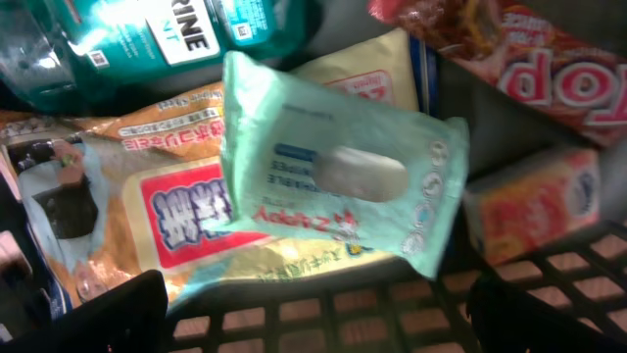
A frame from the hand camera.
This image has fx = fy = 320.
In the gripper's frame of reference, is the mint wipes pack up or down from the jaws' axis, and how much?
0.3 in up
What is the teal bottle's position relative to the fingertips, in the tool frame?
2.8 in to the left, then 2.6 in up, then 2.9 in forward
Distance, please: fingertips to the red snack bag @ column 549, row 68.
approx. 6.6 in
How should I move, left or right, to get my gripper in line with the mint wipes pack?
right
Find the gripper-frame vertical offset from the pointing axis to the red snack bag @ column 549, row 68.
2.0 in up
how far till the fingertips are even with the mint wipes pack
approx. 2.4 in
